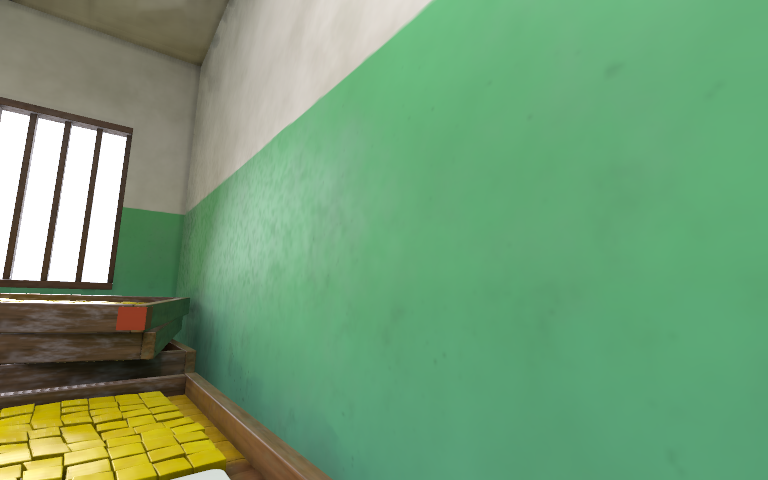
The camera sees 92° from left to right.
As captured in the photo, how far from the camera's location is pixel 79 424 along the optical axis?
755 millimetres

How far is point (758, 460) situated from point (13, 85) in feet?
9.905

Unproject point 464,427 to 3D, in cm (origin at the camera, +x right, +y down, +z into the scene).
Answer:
(9.1, 21.3, 42.0)

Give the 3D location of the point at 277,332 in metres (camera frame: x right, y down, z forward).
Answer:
(-0.261, 0.227, 0.906)

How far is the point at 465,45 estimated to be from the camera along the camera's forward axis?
48.5 centimetres

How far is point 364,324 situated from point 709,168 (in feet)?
1.543

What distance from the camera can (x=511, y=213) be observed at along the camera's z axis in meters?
0.400

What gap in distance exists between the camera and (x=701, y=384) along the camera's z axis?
0.259 meters

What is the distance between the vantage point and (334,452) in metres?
0.637

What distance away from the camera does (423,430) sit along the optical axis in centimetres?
47.2

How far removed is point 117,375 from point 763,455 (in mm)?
1416

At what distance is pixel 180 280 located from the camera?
7.475 feet

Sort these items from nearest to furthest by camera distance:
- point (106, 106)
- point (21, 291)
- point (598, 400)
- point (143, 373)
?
point (598, 400) < point (143, 373) < point (21, 291) < point (106, 106)

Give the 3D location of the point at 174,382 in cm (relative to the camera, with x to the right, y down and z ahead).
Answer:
(-59.4, 40.4, 104.8)

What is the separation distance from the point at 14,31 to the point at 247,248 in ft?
7.005

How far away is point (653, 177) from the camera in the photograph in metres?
0.296

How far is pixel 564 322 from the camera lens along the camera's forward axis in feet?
1.120

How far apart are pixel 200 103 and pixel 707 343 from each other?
2.747m

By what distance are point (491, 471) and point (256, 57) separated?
145.7 centimetres

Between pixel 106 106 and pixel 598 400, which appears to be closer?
pixel 598 400

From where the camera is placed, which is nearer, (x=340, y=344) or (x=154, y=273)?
(x=340, y=344)

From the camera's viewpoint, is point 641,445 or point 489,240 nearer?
point 641,445

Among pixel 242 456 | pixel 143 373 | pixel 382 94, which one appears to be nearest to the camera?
pixel 382 94
